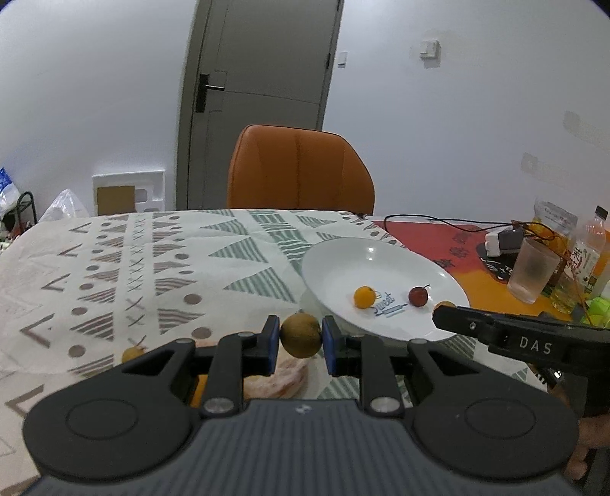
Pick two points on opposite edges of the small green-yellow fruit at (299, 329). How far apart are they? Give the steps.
Real size ≈ 2.3 cm
Edges: (298, 312), (302, 358)
Apparent size = √((302 − 298)² + (358 − 312)²) = 46 px
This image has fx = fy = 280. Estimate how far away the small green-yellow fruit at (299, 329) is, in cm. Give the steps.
Depth = focal length × real size ÷ apparent size = 280 × 2.3 ÷ 46 = 14.0 cm
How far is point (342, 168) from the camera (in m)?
0.875
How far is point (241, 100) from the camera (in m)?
1.460
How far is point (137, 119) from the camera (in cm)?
127.2
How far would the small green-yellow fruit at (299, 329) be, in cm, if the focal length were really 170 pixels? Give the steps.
Depth = focal length × real size ÷ apparent size = 170 × 2.3 ÷ 46 = 8.5 cm
